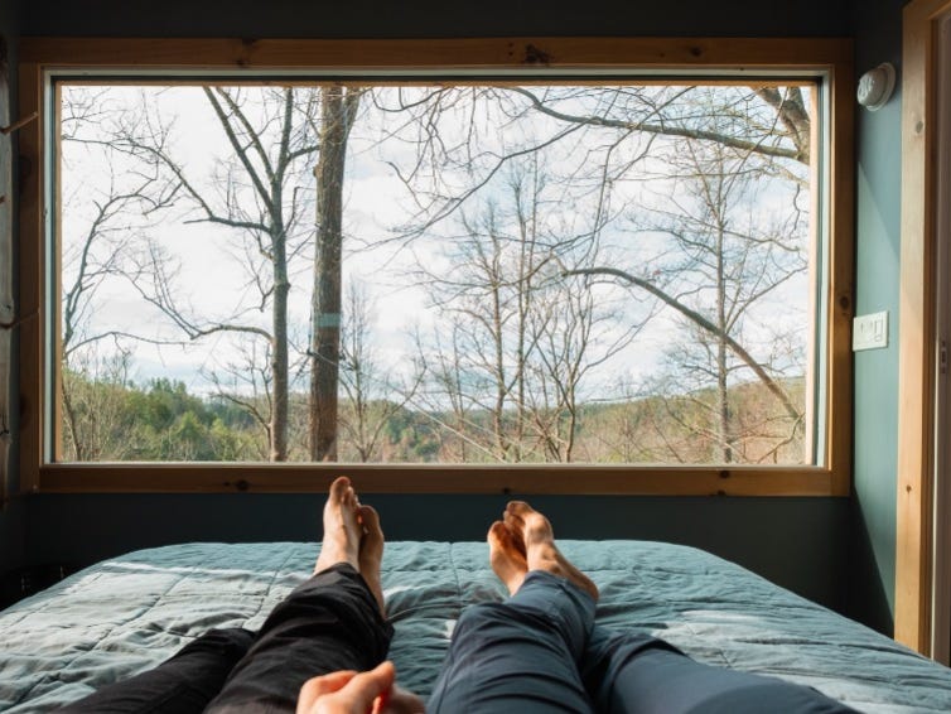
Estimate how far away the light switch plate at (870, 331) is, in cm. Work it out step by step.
Endpoints: (870, 313), (870, 350)
Actual span ≈ 11.7 cm
Span in the image = 350 - 313 = 37 px
Focal length ≈ 730 px
Depth = focal length × actual span / span in the image = 730 × 11.7 / 37 = 230.8 cm
